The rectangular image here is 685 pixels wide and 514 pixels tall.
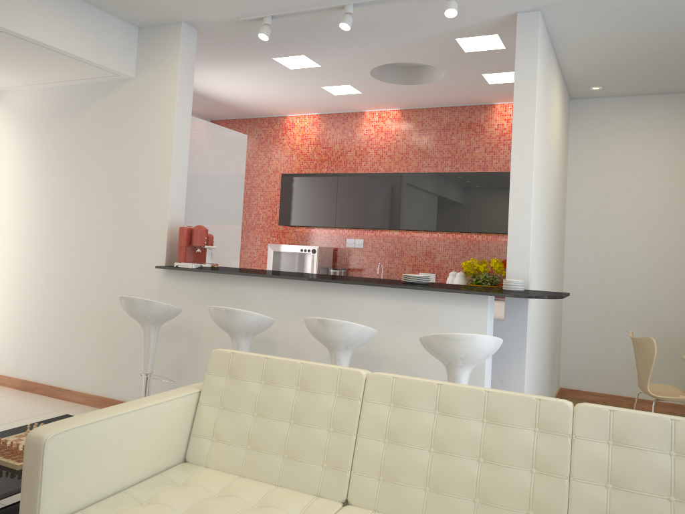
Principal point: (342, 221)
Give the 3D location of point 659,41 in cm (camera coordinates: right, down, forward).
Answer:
(250, -142, 467)

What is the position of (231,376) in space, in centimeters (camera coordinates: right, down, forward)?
(-50, 69, 265)

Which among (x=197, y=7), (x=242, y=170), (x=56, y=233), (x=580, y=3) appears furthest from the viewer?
(x=242, y=170)

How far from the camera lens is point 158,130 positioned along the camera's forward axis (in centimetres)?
483

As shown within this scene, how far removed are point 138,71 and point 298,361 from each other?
3.42 meters

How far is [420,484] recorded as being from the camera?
217cm

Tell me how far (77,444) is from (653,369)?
5.61 meters

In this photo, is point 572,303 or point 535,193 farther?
point 572,303

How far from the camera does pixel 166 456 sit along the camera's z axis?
8.18 ft

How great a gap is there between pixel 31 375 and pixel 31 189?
5.53 ft

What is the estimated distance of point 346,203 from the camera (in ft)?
23.4

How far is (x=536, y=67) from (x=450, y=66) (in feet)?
4.88

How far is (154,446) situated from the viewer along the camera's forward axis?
7.97ft

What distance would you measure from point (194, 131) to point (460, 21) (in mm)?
2437

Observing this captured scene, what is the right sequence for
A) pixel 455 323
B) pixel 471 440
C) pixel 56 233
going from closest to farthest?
pixel 471 440 < pixel 455 323 < pixel 56 233

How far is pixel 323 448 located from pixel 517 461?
2.46 ft

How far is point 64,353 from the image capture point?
16.8 ft

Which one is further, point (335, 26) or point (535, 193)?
point (335, 26)

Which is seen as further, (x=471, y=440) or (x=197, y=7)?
(x=197, y=7)

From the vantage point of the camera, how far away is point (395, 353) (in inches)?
151

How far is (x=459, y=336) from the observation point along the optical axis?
3079 mm

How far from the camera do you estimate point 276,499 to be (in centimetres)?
226

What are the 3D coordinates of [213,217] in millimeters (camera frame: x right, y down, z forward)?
(-1204, -45, 5507)
